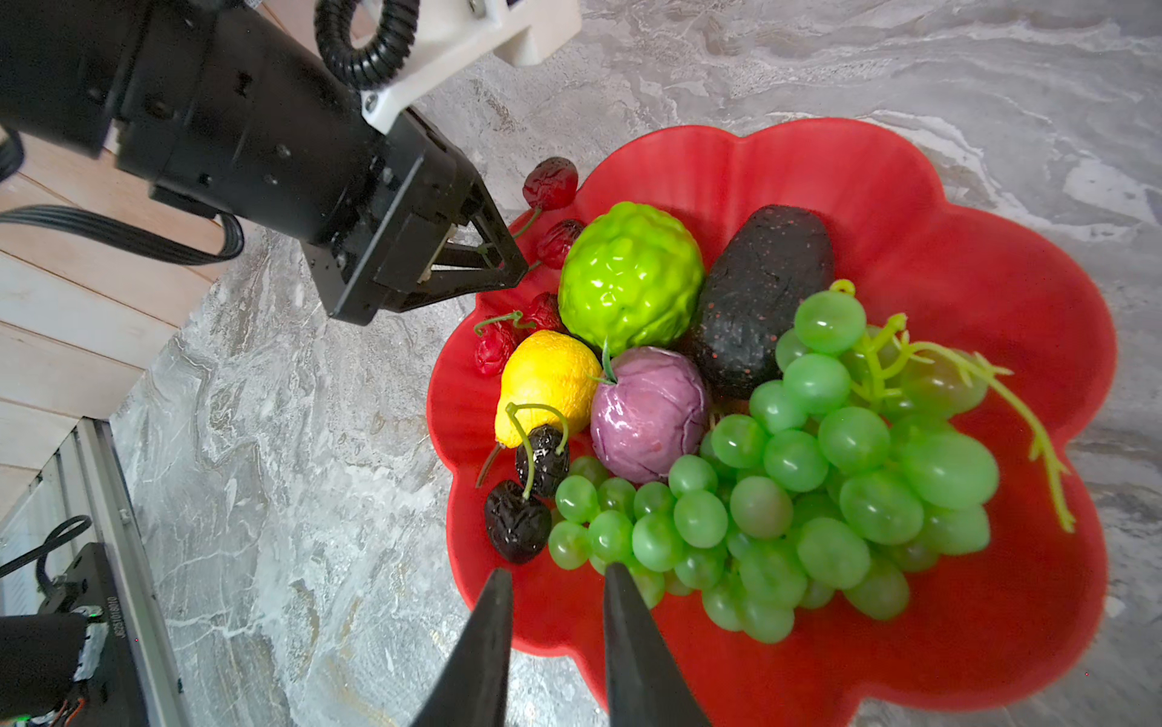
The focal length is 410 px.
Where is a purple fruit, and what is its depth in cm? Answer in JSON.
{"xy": [647, 428], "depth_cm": 16.3}
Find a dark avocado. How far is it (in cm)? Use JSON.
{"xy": [776, 263], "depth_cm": 16.6}
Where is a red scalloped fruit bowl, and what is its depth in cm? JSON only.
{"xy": [998, 622], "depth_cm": 11.2}
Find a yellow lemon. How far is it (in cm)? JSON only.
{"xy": [551, 367], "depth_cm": 19.5}
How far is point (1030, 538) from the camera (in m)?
0.116
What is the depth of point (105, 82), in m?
0.093
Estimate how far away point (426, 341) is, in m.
0.311
